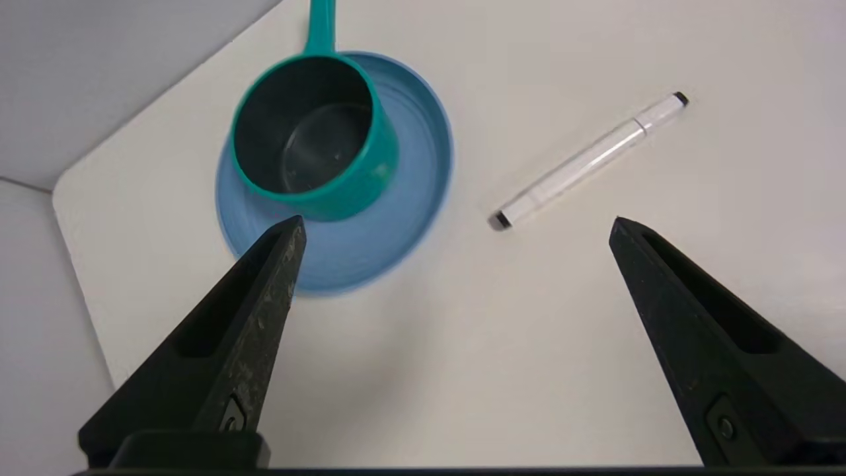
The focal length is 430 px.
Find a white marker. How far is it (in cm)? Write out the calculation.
Position in the image: (595, 157)
Opposite edges: (491, 225), (685, 96)
Apparent size = sqrt((685 - 491)**2 + (225 - 96)**2) = 233 px
True size ~ 16.2 cm
Distance from the camera = focal length * true size / apparent size = 430 * 16.2 / 233 = 29.9 cm
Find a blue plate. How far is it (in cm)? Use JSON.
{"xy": [357, 246], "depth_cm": 33.6}
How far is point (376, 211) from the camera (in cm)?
33.9
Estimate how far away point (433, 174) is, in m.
0.332
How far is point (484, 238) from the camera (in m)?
0.318
